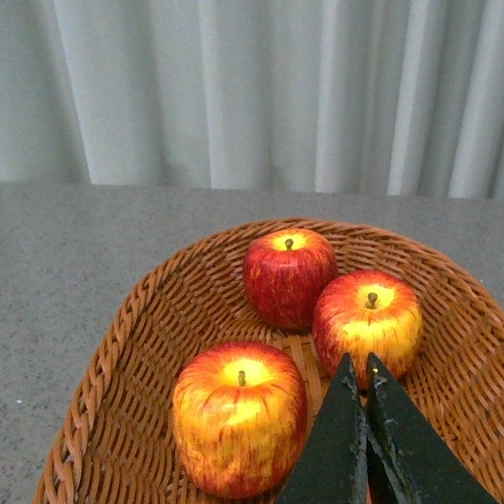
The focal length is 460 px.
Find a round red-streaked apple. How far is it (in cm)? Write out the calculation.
Location: (238, 400)
Opposite edges: (240, 342), (240, 497)
Apparent size = 497 - 342 = 155 px
True size ≈ 7.5 cm
Depth = focal length * true size / apparent size = 460 * 7.5 / 155 = 22.3 cm
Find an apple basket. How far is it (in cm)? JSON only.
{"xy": [477, 382], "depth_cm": 27.4}
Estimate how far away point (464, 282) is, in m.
0.31
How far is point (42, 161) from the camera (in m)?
0.63
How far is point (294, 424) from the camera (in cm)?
21.7
